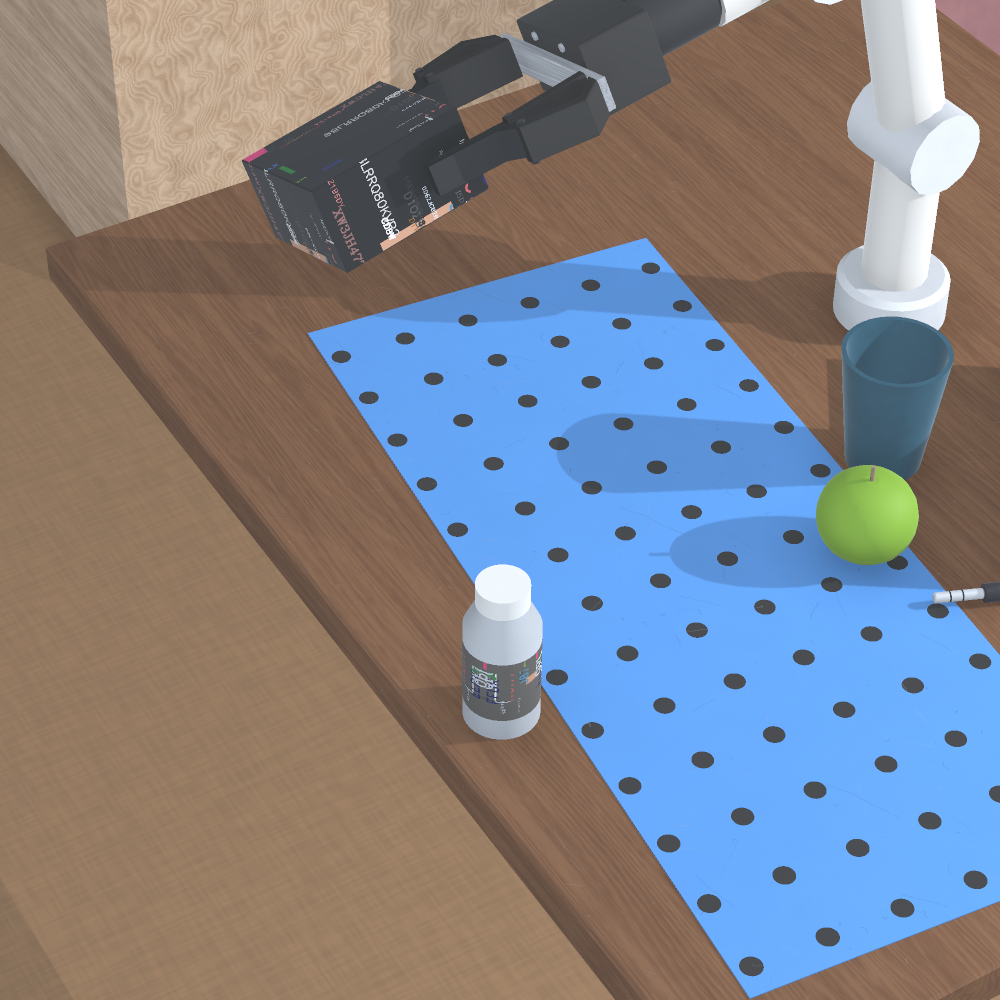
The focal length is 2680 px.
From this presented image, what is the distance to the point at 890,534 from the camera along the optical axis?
5.065ft

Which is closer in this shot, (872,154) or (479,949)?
(872,154)

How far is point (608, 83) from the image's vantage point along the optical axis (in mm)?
1409

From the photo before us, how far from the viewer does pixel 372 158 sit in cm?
136.2

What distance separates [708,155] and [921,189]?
27.0cm

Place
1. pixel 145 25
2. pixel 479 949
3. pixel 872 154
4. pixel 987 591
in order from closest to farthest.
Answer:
pixel 987 591 < pixel 872 154 < pixel 479 949 < pixel 145 25

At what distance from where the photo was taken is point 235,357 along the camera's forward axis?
171.7 cm

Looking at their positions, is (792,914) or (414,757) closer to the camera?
(792,914)

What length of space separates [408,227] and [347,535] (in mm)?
269

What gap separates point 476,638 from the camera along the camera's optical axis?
4.695 ft

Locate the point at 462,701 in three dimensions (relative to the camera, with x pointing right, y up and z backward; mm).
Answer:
(-21, -111, -1483)

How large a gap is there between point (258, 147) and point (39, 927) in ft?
3.230

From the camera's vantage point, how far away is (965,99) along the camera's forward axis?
1942 millimetres

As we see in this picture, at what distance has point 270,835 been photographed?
2.474 metres

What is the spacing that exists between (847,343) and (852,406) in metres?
0.038

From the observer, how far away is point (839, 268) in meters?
1.738

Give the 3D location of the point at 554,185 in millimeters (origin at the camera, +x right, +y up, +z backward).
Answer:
(38, 218, -1859)
